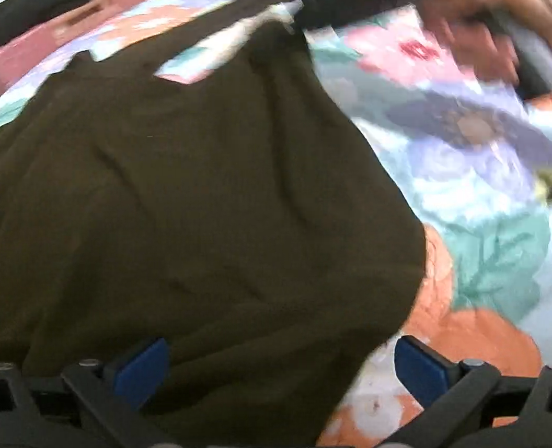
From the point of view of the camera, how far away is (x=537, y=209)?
8.62 inches

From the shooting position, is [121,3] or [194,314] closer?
[194,314]

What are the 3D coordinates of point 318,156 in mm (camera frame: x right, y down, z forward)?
(28, -45, 257)

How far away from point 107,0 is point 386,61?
0.612 metres

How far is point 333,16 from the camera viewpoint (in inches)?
8.38

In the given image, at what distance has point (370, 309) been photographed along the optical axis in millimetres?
185

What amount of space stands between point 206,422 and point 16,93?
0.553 meters

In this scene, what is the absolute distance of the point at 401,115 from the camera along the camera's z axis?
0.970 ft

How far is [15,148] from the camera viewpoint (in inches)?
13.70

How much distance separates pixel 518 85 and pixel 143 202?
0.261 m

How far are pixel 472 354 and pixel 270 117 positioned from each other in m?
0.213

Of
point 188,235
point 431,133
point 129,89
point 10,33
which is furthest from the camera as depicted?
point 10,33

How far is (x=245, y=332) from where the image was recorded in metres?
0.177

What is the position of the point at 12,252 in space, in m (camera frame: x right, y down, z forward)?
(-0.203, 0.019, 0.250)

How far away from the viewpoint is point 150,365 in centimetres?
11.5

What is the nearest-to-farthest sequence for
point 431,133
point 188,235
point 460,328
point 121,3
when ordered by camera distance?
1. point 460,328
2. point 188,235
3. point 431,133
4. point 121,3

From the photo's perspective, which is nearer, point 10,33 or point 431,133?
point 431,133

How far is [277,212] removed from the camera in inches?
9.22

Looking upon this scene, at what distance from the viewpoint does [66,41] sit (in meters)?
0.596

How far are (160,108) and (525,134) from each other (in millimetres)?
316

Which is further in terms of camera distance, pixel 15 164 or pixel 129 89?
pixel 129 89

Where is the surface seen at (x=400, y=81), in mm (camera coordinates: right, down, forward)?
(113, -132, 329)

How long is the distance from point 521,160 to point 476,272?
4.55 inches
